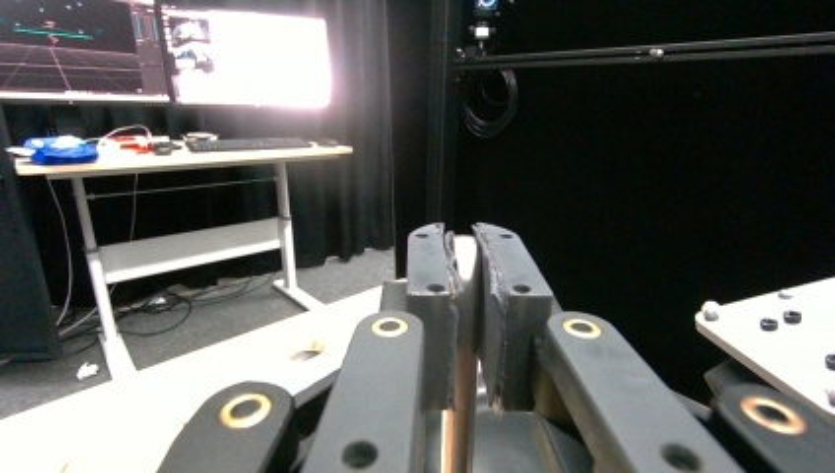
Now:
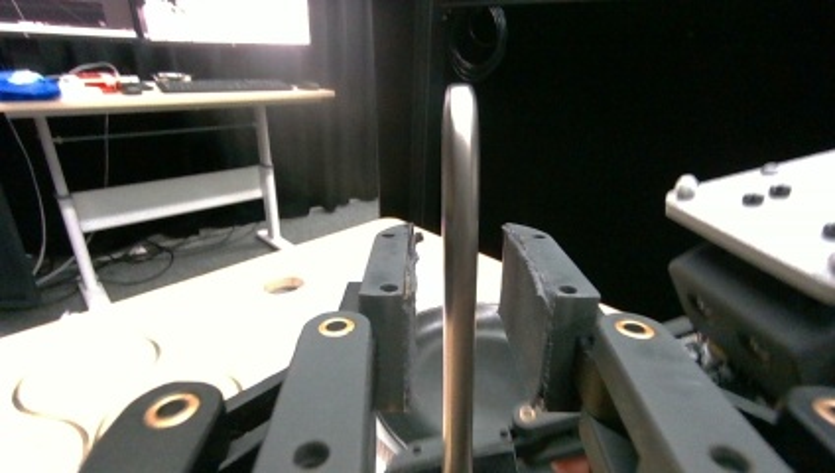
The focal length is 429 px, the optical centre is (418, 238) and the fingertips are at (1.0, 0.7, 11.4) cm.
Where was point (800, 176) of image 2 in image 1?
[811, 301]
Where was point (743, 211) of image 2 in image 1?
[760, 335]
